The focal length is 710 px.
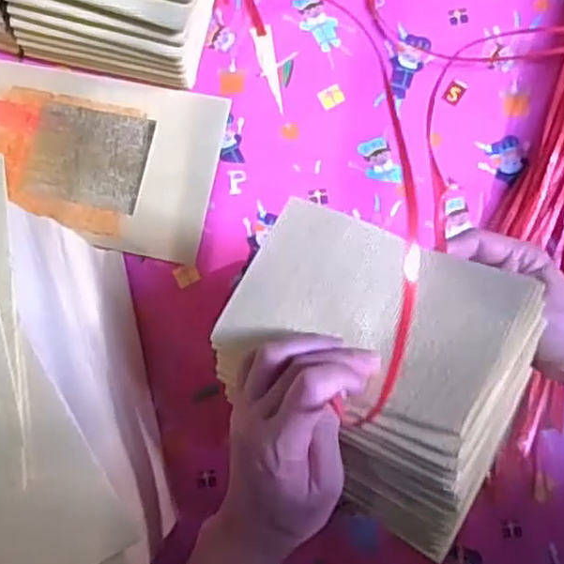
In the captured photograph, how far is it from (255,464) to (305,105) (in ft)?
1.172

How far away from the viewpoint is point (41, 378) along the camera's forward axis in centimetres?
34.0

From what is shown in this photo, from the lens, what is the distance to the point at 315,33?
0.640 meters

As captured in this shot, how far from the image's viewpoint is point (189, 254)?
0.617 m

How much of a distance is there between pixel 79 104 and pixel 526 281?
41.8cm

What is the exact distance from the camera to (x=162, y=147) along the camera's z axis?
62.7 centimetres

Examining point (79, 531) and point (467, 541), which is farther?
point (467, 541)

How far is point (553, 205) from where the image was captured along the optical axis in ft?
1.968

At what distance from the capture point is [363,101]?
0.636m

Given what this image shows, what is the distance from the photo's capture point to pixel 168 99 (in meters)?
0.632

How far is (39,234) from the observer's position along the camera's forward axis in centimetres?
44.3

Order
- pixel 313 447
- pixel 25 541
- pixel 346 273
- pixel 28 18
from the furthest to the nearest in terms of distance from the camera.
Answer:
pixel 28 18
pixel 346 273
pixel 313 447
pixel 25 541

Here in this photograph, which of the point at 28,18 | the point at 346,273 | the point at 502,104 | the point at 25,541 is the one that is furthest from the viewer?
the point at 502,104

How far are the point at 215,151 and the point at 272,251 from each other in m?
0.199

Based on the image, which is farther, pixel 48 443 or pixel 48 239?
pixel 48 239

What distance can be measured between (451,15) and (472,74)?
0.188ft

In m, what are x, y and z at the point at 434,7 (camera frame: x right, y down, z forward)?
(0.136, -0.246, 0.640)

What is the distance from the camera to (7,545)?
0.328 m

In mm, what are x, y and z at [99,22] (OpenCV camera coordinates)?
(-149, -212, 567)

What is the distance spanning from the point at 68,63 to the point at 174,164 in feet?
0.442

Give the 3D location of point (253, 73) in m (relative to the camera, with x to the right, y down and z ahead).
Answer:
(-0.026, -0.189, 0.637)

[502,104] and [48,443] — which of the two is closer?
[48,443]

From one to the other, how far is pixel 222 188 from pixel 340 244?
19.6cm
